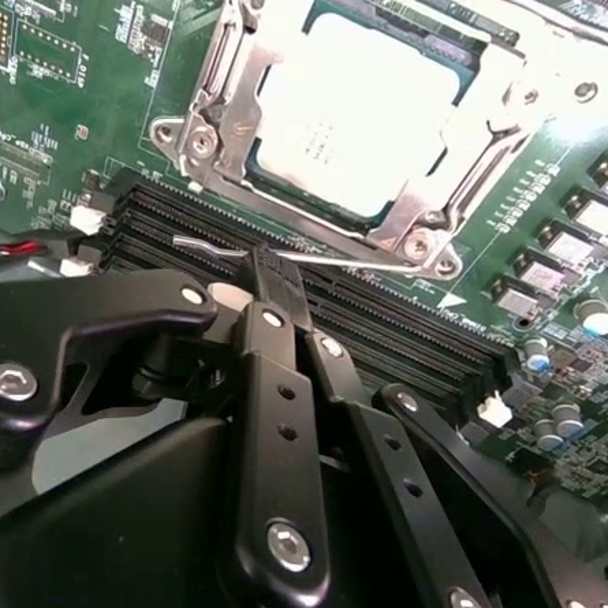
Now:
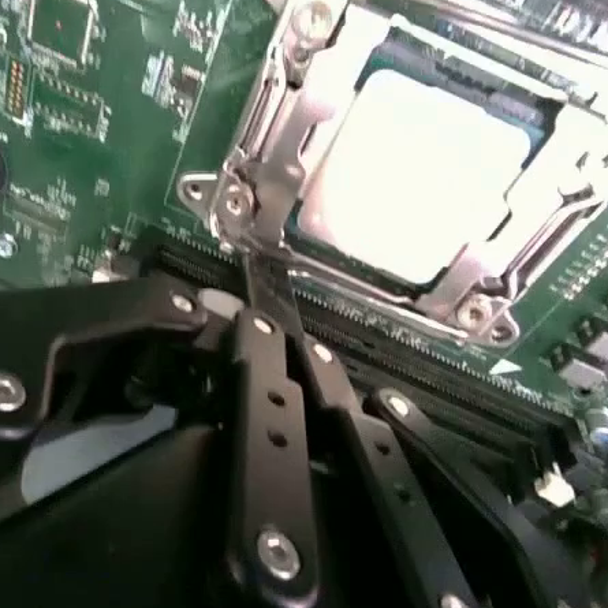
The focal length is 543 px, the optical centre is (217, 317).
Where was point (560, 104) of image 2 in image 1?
[485, 44]
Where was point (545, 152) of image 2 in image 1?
[473, 89]
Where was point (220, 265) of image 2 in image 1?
[190, 205]
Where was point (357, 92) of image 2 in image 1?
[305, 34]
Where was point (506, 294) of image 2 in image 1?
[447, 227]
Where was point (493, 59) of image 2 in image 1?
[427, 5]
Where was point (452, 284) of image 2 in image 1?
[398, 218]
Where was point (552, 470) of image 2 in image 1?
[493, 396]
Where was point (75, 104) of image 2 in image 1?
[56, 51]
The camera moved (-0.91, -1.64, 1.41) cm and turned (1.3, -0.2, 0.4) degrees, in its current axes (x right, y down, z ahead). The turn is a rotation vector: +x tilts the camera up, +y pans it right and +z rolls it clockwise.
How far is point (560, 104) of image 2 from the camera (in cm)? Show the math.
Match in image 1: (485, 44)
Lens distortion: small
Corrected for the turn = (485, 44) rotated by (-1.3, 0.2, -0.4) degrees = (483, 57)
Parallax in x = 483 - 560 = -77 px
Pixels from centre = 483 - 217 = 266 px
Depth = (focal length * move right - pixels from centre * move ahead) / parallax = (543 * (-0.91) - 266 * 1.41) / (-77) = (-494.13 - 375.06) / (-77) = -869.19 / (-77) = 11.3 cm
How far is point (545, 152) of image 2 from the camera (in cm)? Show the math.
Match in image 1: (473, 89)
Lens distortion: small
Corrected for the turn = (473, 89) rotated by (-1.3, 0.2, -0.4) degrees = (471, 101)
Parallax in x = 471 - 545 = -74 px
Pixels from centre = 471 - 217 = 254 px
Depth = (focal length * move right - pixels from centre * move ahead) / parallax = (543 * (-0.91) - 254 * 1.41) / (-74) = (-494.13 - 358.14) / (-74) = -852.27 / (-74) = 11.5 cm
